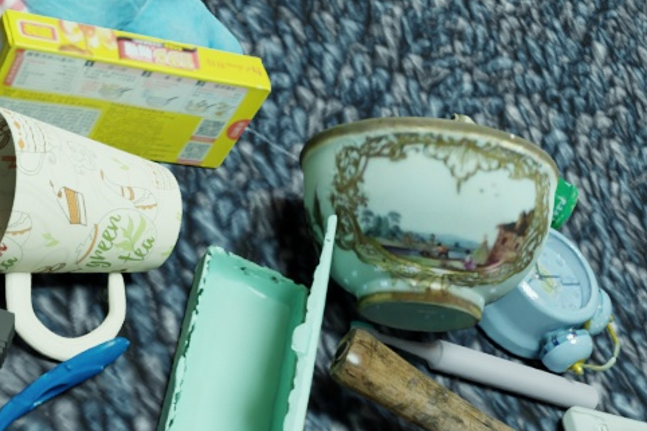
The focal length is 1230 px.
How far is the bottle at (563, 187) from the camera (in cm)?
90.0
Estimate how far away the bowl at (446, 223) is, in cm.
73.6
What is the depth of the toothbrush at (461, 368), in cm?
79.2
